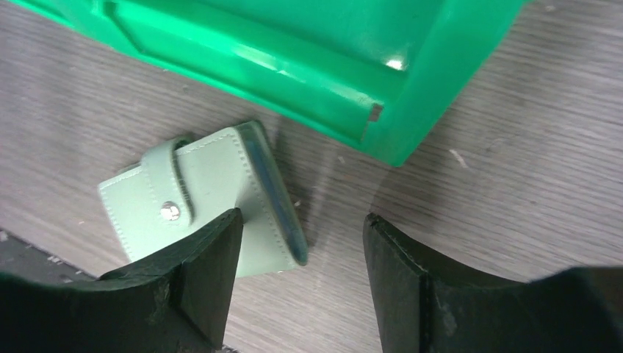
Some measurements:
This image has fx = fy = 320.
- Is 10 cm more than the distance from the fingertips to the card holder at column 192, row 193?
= yep
